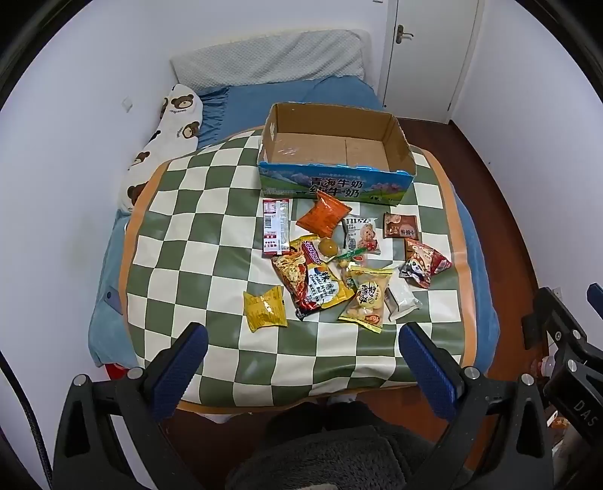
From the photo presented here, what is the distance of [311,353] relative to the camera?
1.094ft

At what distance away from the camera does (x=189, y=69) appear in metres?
1.170

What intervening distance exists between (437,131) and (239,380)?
2416mm

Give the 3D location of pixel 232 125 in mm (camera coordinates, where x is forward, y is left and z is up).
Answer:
(1126, 393, 723)

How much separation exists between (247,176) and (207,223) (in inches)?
5.01

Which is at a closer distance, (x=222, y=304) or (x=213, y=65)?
(x=222, y=304)

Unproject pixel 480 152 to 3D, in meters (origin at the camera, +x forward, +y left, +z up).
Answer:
(1.560, -1.691, 0.966)

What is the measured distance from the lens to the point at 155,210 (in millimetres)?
440

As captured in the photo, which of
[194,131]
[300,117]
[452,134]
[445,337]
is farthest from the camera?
[452,134]

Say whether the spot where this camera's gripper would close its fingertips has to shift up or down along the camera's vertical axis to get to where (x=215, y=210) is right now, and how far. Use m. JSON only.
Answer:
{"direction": "up", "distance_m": 0.120}

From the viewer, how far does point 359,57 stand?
1185 millimetres

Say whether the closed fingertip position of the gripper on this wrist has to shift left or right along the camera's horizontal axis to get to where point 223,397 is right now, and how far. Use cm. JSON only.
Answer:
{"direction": "left", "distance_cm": 13.8}

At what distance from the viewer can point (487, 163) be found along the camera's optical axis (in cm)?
151.2

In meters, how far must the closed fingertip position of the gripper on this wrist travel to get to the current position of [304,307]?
0.231

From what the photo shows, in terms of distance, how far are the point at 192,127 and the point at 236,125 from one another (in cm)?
26.8

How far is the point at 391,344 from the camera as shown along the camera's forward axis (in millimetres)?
330

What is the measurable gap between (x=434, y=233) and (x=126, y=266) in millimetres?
647

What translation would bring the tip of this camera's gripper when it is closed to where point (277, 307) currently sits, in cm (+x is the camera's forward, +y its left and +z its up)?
(22.7, 3.9, -5.0)

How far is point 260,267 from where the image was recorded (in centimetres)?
38.9

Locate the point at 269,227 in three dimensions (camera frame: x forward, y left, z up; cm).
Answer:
(40.3, 5.7, 4.6)

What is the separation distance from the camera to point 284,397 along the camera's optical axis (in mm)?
340

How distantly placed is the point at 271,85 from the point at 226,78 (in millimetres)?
357

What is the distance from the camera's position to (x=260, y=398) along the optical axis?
0.338 meters

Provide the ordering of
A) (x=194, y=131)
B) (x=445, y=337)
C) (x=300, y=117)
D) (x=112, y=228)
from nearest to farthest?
(x=445, y=337) → (x=300, y=117) → (x=112, y=228) → (x=194, y=131)

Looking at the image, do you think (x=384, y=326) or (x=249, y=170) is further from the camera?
(x=249, y=170)

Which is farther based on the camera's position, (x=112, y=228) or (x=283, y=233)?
(x=112, y=228)

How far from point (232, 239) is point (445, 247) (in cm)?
41.0
